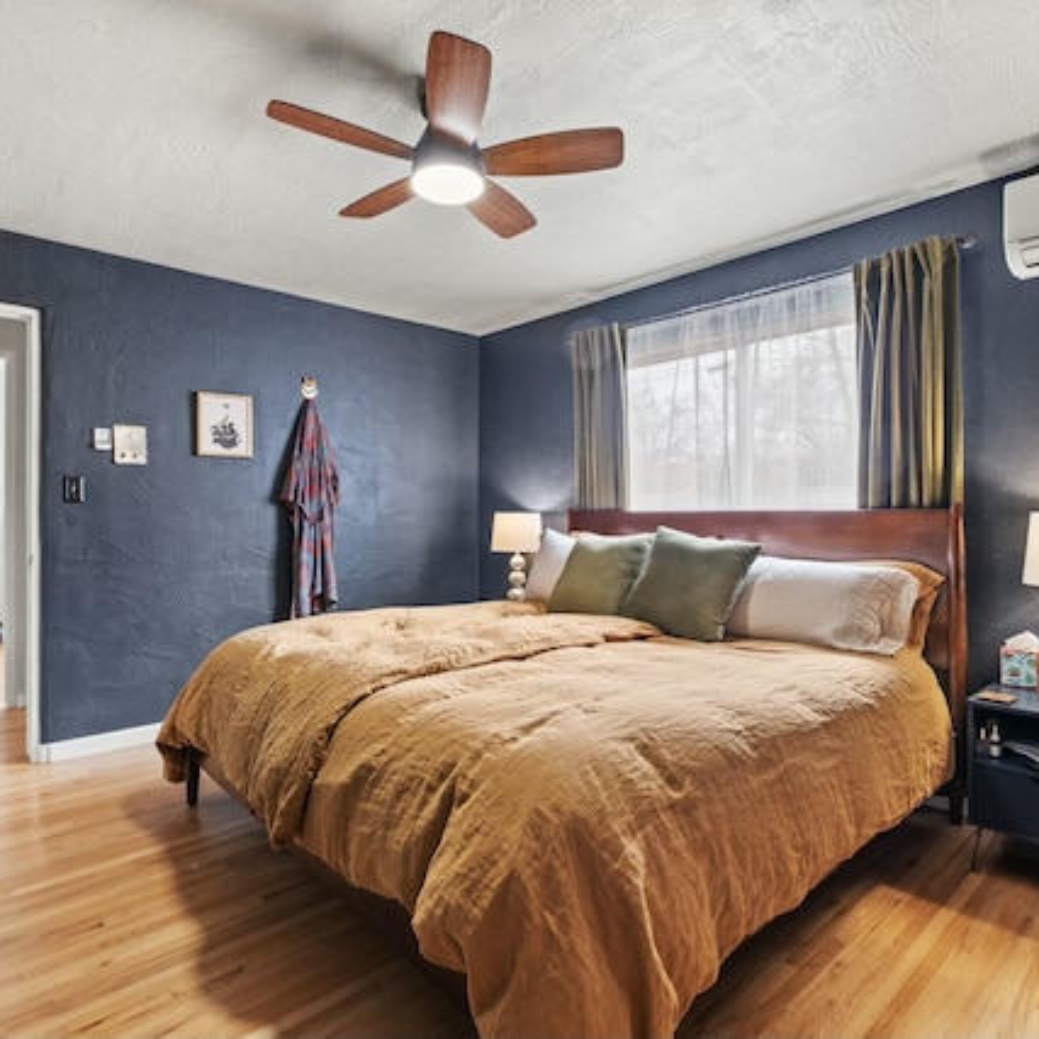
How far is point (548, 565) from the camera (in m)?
3.625
